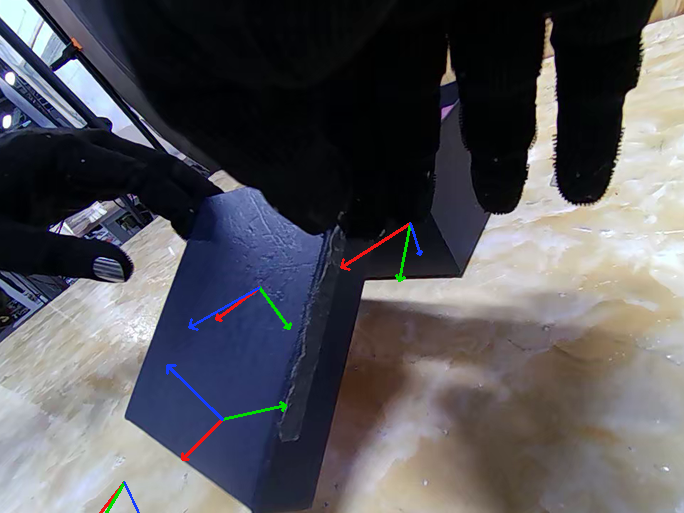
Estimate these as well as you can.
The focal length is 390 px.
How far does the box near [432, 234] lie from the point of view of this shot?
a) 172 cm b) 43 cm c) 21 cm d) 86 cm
c
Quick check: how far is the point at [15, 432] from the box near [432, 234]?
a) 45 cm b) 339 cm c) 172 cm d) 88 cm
a
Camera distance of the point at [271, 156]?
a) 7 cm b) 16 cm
a
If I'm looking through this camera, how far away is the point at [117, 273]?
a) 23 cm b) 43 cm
a
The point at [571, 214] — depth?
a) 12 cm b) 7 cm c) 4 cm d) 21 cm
d
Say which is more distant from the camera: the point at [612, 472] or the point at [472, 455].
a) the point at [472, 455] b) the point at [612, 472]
a
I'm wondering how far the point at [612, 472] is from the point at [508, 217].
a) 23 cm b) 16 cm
b
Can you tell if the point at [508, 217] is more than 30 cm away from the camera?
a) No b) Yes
a
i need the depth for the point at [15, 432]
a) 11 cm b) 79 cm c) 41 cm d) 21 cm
c
